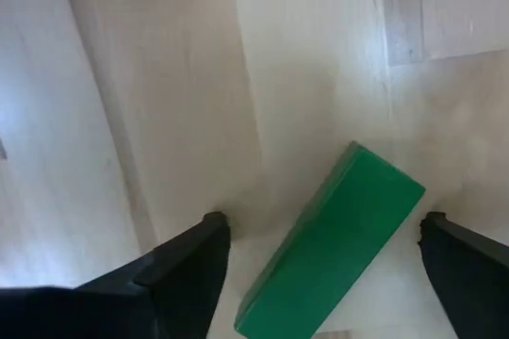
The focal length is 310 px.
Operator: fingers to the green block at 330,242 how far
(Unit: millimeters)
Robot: ~19 millimeters
